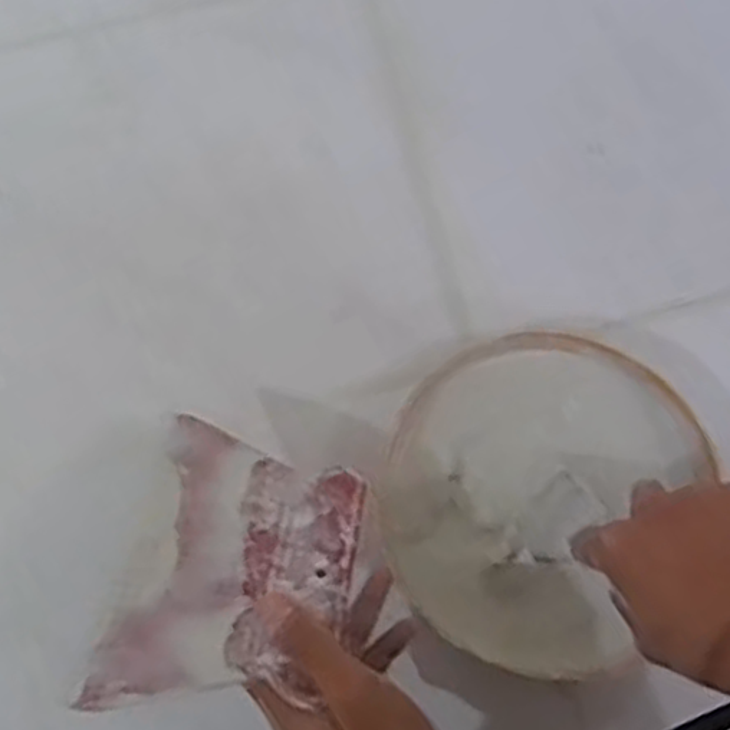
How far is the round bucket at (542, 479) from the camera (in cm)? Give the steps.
Opposite edges: (607, 344), (461, 650)
Actual size: about 20.1 cm
Size in the image = sqrt((607 - 461)^2 + (650 - 344)^2) = 339 px
Focal length: about 980 px
Depth = focal length * actual size / size in the image = 980 * 20.1 / 339 = 58.1 cm
